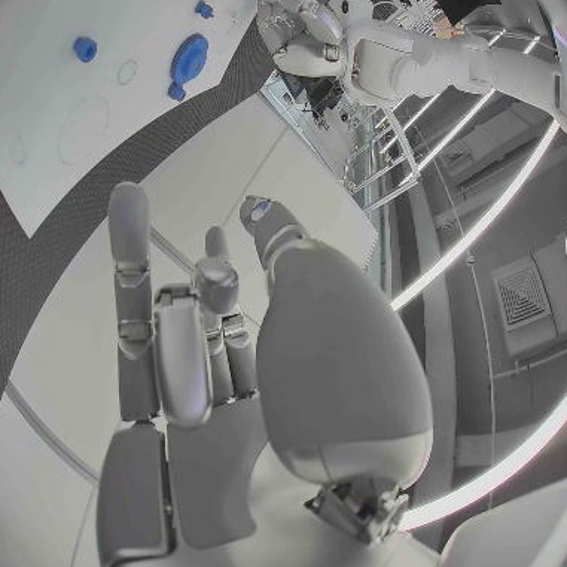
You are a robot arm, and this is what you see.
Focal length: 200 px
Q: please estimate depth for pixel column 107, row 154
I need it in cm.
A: about 18.2 cm
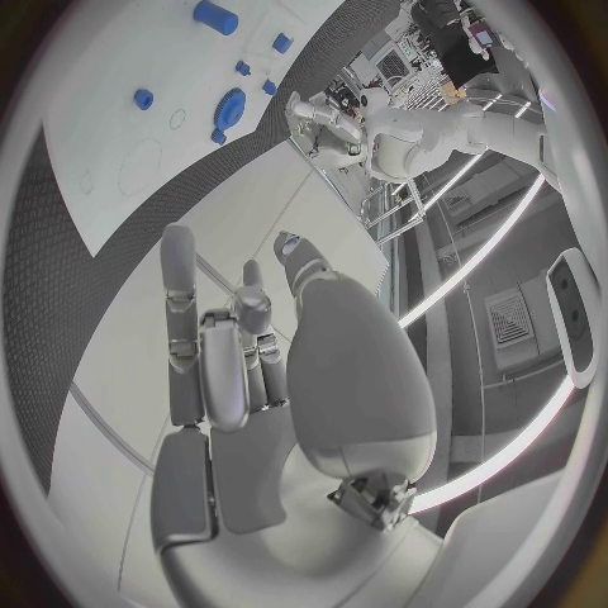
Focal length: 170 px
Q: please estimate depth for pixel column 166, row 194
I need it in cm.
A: about 22.6 cm
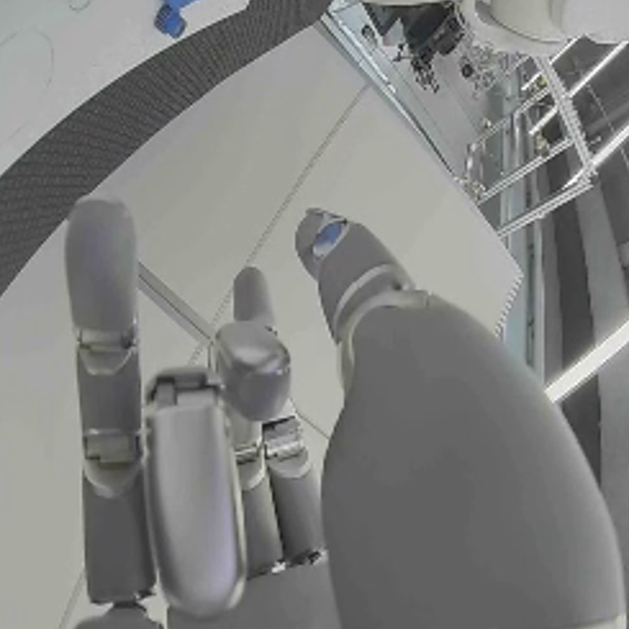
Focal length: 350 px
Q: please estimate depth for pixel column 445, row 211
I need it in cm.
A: about 153.4 cm
